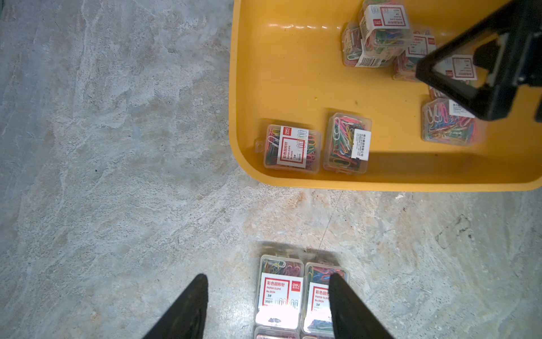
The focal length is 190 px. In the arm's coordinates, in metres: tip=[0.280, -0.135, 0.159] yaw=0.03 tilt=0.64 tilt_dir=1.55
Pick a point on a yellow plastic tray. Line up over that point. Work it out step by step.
Yellow plastic tray: pixel (292, 82)
Spot straight below the gripper: (263, 236)
Offset right in the picture ≈ 0.043 m
Offset up in the picture ≈ 0.201 m
Picture right, in the arm's axes = (cos(yaw), sin(yaw)) = (cos(0.03), sin(0.03)) = (1.000, 0.030)
Picture up, in the arm's axes = (-sin(yaw), cos(yaw)) = (-0.030, 1.000)
Move = offset right * picture right + offset up * picture up = 0.043 * (1.000, 0.030) + 0.201 * (-0.030, 1.000) = (0.037, 0.202) m
Goal = tip + move = (0.280, -0.135) + (0.037, 0.202) = (0.317, 0.067) m
Length of the move = sqrt(0.037^2 + 0.202^2) = 0.205 m
Already lined up (within 0.02 m)? 0.205 >= 0.02, so no
